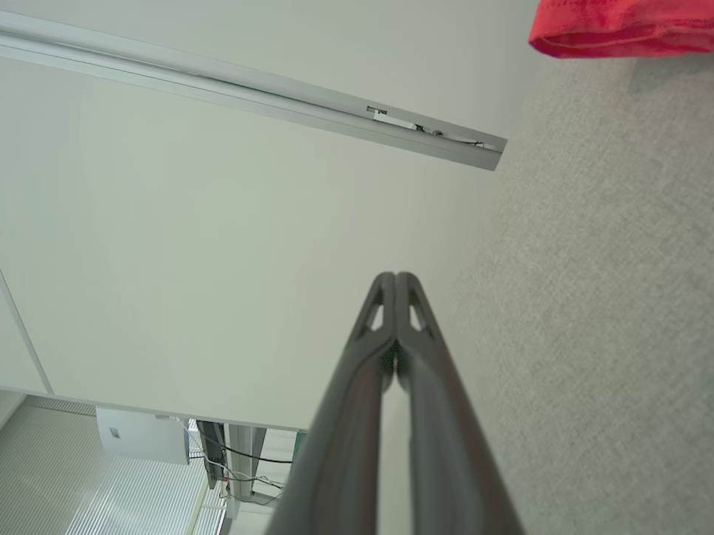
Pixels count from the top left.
(1) I'd like the distance from the camera to point column 169, row 128. Tell me briefly.
Solution: 27.3 in or so.
(2) I'd like the distance from the camera to point column 187, row 321. Tell me briefly.
Solution: 38.8 in or so.
(3) I'd like the distance from the camera to point column 476, row 273. Tell me briefly.
Solution: 13.8 in or so.
